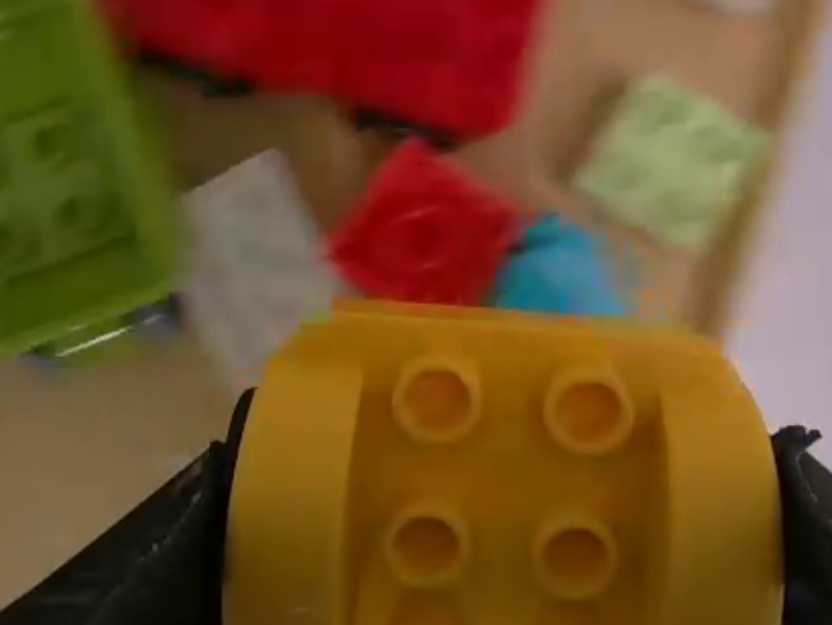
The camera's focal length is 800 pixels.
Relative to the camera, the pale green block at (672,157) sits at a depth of 17.4 cm.
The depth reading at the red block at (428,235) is 16.5 cm.
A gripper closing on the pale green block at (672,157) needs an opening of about 3.4 cm.
